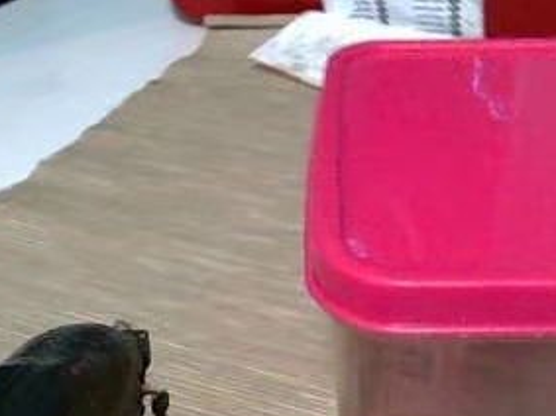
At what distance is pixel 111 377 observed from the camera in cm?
8.7

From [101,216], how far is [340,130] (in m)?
0.120

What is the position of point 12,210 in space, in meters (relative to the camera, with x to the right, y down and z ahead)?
(-0.081, 0.002, 0.254)

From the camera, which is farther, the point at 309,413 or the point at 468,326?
the point at 309,413

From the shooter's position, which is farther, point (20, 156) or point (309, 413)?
point (20, 156)

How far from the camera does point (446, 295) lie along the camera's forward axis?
0.102m

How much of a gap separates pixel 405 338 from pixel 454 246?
0.015 m

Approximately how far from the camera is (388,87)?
0.161m

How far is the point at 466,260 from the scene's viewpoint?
0.106 m

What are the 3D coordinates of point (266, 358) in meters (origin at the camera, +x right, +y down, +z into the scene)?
(-0.003, 0.035, 0.186)

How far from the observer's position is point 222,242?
0.754 feet

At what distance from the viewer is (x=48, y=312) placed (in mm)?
207

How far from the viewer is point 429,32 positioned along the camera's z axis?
13.46 inches

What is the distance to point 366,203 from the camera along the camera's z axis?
123 millimetres

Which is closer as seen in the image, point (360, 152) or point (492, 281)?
point (492, 281)

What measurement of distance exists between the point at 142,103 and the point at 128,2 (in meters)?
0.134

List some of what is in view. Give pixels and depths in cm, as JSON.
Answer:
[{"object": "pink-lidded plastic container", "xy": [525, 291], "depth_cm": 10.1}]
